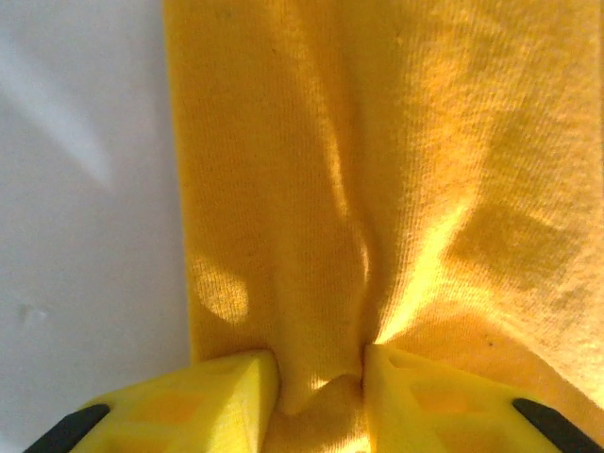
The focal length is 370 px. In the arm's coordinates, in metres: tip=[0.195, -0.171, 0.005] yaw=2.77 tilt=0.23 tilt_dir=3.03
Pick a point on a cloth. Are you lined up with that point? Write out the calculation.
Cloth: at (391, 158)
Going straight down, the gripper lands at: (308, 364)
Gap right in the image: about 0.017 m
Gap up in the image: about 0.052 m
Image right, in the arm's axes = (cos(yaw), sin(yaw)) = (cos(2.77), sin(2.77)) = (-0.932, 0.363)
Image up, in the arm's axes = (-sin(yaw), cos(yaw)) = (-0.363, -0.932)
Move = gap right * image right + gap up * image up = 0.017 * (-0.932, 0.363) + 0.052 * (-0.363, -0.932) = (-0.035, -0.042) m
Goal = tip + move = (0.195, -0.171) + (-0.035, -0.042) = (0.160, -0.213) m
Distance to move = sqrt((-0.035)^2 + (-0.042)^2) = 0.055 m
Lined up (within 0.02 m)? 0.055 >= 0.02, so no
